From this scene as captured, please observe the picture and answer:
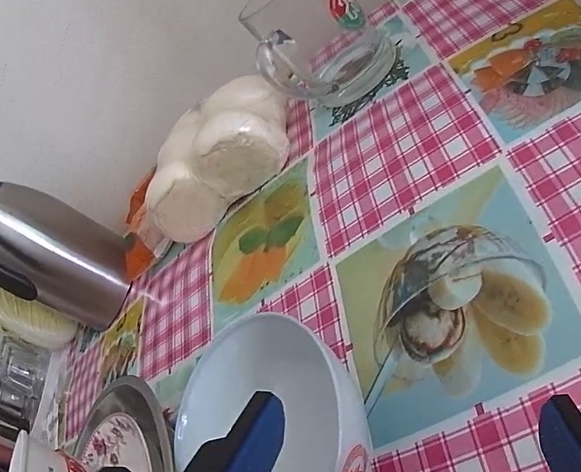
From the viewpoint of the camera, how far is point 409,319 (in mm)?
210

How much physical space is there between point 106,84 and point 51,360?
45.8 centimetres

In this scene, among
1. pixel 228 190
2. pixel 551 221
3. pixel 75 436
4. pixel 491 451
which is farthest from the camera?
pixel 75 436

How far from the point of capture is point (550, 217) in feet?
0.585

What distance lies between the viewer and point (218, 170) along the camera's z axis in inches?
14.37

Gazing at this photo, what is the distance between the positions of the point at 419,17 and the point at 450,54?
8.9 centimetres

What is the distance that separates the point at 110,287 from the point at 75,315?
2.82 inches

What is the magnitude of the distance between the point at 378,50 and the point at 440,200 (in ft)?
0.571

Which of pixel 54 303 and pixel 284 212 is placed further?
pixel 54 303

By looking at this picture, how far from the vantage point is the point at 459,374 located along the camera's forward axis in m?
0.176

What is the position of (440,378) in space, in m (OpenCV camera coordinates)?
(0.067, 0.065, 0.181)

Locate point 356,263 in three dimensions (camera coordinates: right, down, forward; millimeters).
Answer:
(39, 16, 256)

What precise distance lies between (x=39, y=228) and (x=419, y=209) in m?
0.445

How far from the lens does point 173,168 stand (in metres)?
0.375

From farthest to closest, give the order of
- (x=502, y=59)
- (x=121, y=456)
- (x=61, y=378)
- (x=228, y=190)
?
(x=61, y=378), (x=228, y=190), (x=121, y=456), (x=502, y=59)

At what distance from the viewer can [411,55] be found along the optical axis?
337mm

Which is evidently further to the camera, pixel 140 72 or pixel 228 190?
pixel 140 72

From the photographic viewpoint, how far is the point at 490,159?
220 mm

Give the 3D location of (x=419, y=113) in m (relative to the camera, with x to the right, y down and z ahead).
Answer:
(0.084, -0.086, 0.280)

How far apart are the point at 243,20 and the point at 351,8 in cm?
8.6

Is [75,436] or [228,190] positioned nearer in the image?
[228,190]

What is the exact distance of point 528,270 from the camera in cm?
17.4

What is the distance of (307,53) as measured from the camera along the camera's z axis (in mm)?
318
